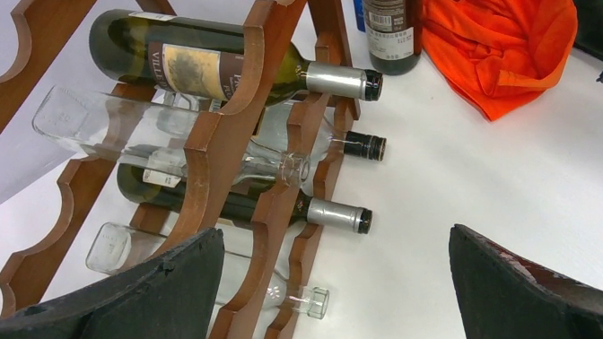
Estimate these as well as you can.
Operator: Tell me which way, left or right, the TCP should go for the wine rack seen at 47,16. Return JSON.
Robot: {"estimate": "left"}
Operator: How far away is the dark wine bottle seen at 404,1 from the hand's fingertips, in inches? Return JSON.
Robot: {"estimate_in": 15}
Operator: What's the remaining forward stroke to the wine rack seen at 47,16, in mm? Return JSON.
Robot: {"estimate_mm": 229}
